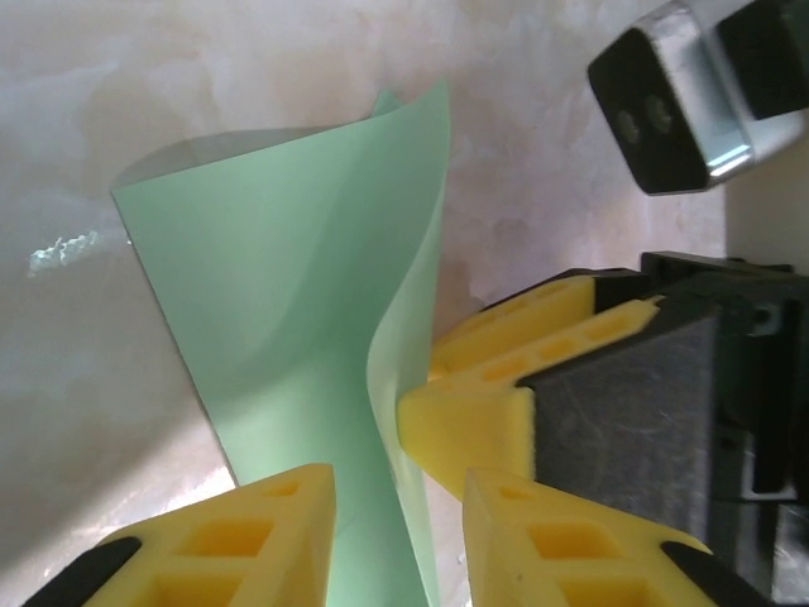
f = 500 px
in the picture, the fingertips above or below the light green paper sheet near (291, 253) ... below
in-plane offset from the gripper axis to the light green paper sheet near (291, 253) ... 3 cm to the left, then 3 cm up
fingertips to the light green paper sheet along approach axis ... 4 cm
